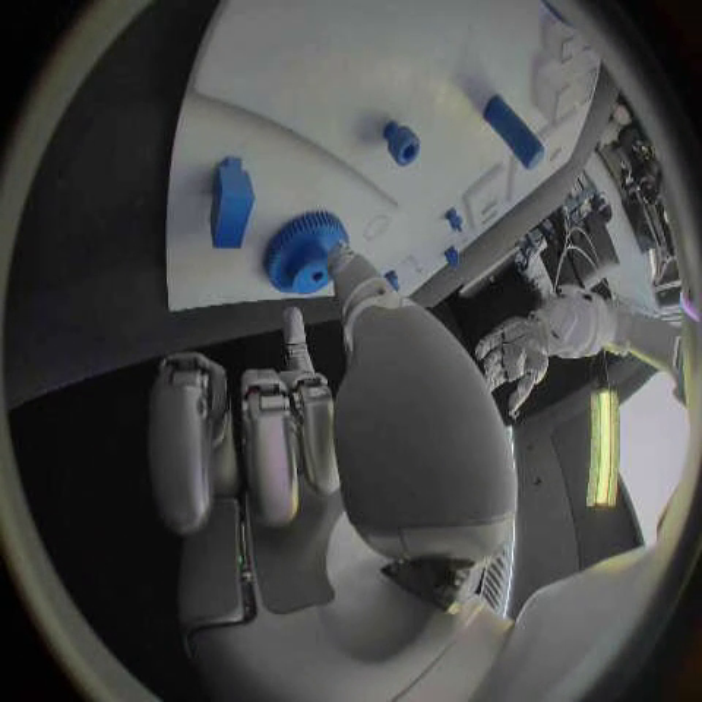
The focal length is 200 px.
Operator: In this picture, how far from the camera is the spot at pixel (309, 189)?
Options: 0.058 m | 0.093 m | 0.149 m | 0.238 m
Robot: 0.093 m
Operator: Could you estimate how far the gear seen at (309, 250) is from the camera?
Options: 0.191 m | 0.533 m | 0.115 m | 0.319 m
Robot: 0.115 m
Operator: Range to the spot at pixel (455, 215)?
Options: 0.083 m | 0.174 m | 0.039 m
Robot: 0.174 m
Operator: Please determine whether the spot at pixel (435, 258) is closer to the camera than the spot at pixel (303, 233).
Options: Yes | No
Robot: No
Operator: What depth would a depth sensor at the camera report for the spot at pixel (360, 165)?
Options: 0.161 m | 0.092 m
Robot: 0.092 m
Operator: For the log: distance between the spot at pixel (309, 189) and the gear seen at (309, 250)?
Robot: 0.030 m.
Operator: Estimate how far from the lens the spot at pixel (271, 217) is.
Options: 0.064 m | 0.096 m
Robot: 0.096 m
